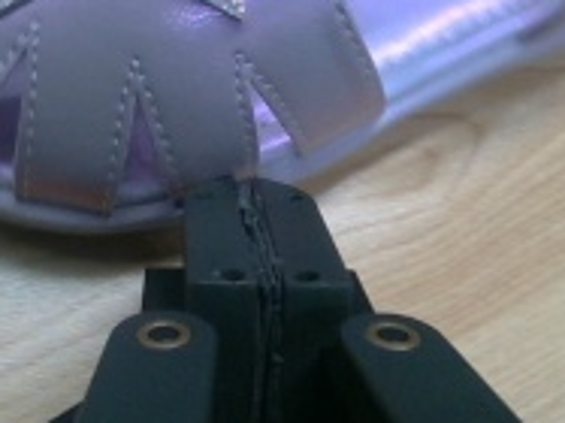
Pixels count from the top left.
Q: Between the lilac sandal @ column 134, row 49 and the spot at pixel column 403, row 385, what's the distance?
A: ~60 mm
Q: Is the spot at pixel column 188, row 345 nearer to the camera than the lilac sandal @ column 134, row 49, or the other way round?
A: The spot at pixel column 188, row 345 is nearer.
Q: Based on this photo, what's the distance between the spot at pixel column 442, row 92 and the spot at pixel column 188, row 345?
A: 76 mm
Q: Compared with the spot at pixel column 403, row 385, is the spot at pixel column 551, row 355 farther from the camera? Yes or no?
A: Yes
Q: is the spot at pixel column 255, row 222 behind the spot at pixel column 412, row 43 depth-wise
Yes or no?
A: No
